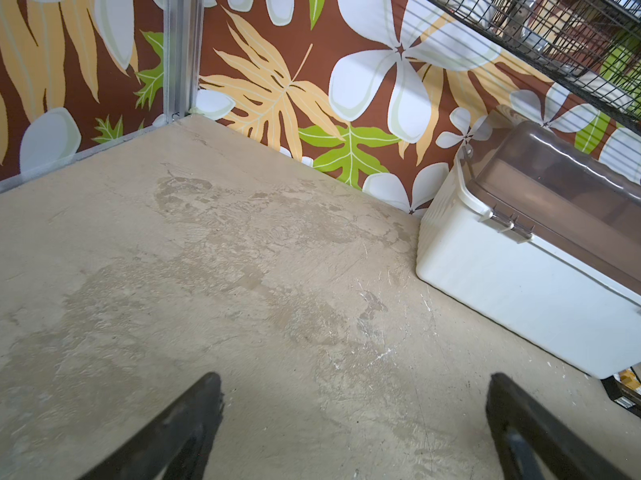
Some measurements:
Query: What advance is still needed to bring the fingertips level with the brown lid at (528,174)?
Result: Approximately 0.220 m.
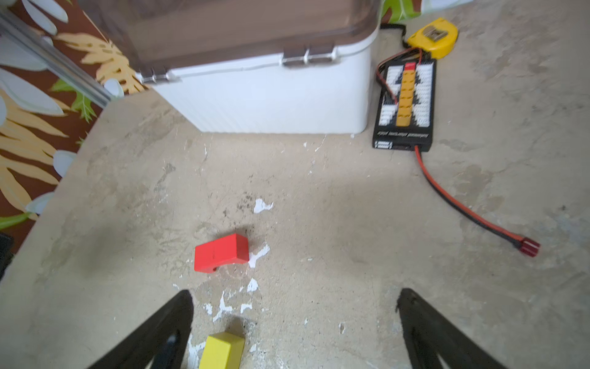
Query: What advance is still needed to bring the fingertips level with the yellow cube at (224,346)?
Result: Approximately 0.057 m.
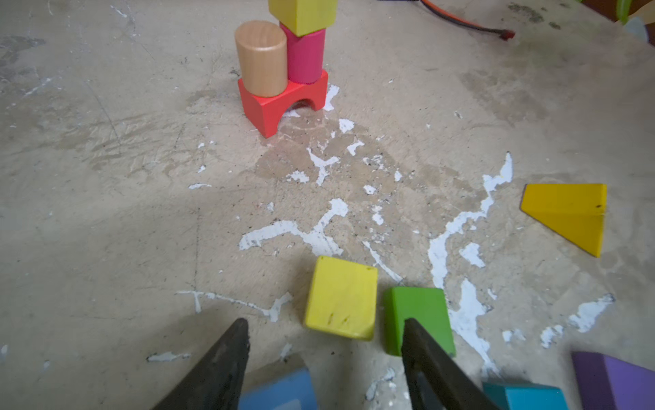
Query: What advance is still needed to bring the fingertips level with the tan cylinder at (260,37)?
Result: Approximately 0.096 m.
